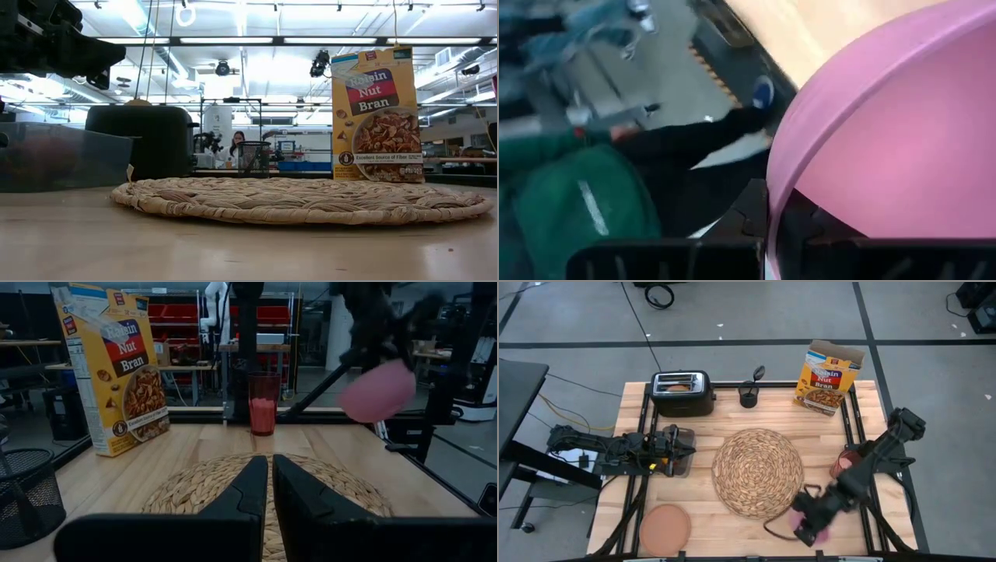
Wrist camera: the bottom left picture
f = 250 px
The spot at (34, 389) lies at roughly 3.598 m from the camera.
The spot at (43, 501) is at a depth of 0.329 m.
Seen from the camera, the translucent pink cup at (263, 404) lies further off than the spot at (133, 510) by about 0.268 m.
The distance separating the spot at (77, 435) and the translucent pink cup at (263, 404) is roughly 3.078 m.
The camera's distance to the spot at (243, 507) comes out to 0.062 m.
